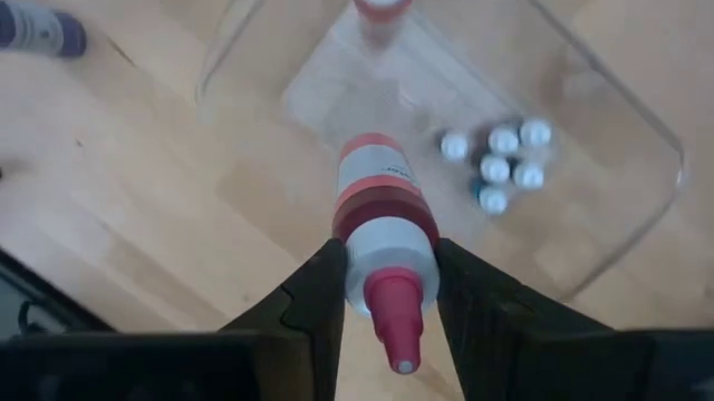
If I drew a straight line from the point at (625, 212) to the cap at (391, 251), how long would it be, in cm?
29.4
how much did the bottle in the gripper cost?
can't tell from the photo
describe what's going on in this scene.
a black gripper is holding a bottle with a reddish pointed tip over a light wooden surface. below it is a clear container with a group of small white-topped items in it, and another bottle is lying off to the upper left.
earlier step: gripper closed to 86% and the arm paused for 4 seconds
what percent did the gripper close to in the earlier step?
86%
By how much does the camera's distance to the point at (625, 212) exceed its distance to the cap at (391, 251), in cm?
20.2
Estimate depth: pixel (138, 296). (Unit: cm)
34.3
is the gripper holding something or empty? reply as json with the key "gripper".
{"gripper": "holding something"}
